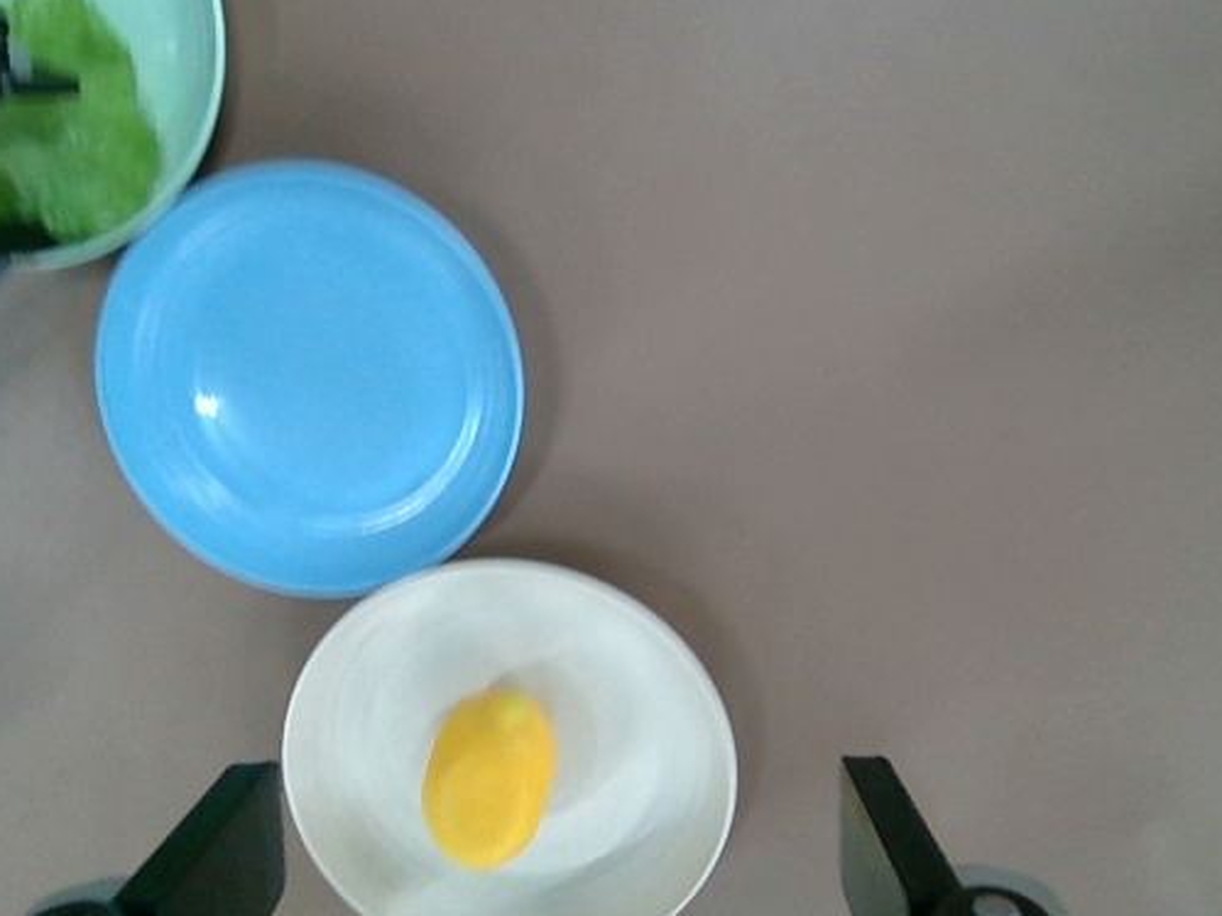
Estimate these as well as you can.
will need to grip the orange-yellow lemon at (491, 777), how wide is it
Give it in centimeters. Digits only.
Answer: 5.9
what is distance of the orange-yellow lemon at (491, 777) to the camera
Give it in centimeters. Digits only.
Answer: 42.6
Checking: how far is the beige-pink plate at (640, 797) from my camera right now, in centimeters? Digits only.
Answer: 48.3
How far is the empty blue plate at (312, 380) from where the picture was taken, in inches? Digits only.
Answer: 17.4
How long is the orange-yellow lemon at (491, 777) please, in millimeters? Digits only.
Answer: 83
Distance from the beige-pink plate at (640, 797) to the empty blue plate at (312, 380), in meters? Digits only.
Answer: 0.264
